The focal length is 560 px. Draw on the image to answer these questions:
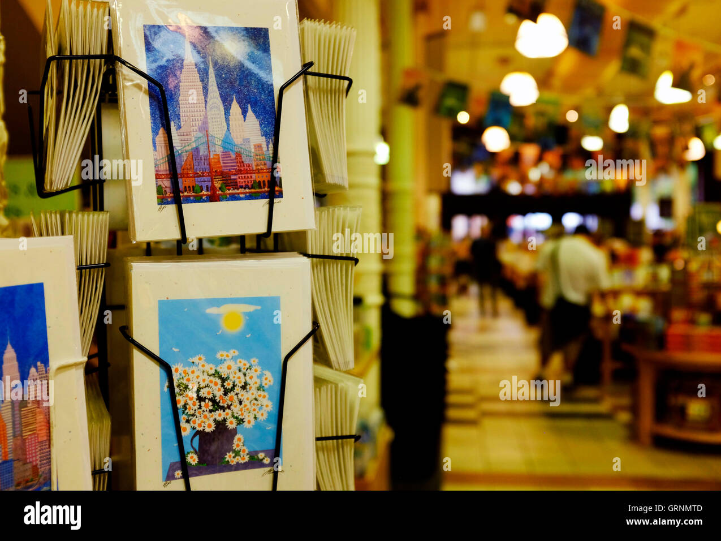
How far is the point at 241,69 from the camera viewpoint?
77 cm

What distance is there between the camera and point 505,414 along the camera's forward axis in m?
4.78

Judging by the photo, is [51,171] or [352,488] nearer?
[51,171]

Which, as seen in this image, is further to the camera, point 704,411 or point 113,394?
point 704,411

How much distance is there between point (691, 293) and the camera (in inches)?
162

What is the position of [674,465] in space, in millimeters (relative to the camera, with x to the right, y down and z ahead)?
(2064, 1281, 3684)

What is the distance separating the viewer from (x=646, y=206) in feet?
43.7

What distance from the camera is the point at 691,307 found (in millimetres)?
4122

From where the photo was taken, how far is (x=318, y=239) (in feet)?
2.76

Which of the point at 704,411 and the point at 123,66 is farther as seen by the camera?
the point at 704,411

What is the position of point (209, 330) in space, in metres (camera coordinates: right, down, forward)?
(-0.20, 0.08, 0.75)

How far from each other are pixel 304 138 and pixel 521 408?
460cm

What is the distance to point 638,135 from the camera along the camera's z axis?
5.79 meters

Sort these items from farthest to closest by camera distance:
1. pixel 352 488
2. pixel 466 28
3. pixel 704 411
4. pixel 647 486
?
pixel 466 28 → pixel 704 411 → pixel 647 486 → pixel 352 488

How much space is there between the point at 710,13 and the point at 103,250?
8288 mm

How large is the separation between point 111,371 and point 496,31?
8.12 meters

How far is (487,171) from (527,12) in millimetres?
11289

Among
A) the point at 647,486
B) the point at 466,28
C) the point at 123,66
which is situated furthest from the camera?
the point at 466,28

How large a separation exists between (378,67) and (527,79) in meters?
3.49

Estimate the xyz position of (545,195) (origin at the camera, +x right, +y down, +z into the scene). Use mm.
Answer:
(4442, -1794, 13425)

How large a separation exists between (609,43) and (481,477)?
457cm

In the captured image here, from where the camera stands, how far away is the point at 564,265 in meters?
5.04

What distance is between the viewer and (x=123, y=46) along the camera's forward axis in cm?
73
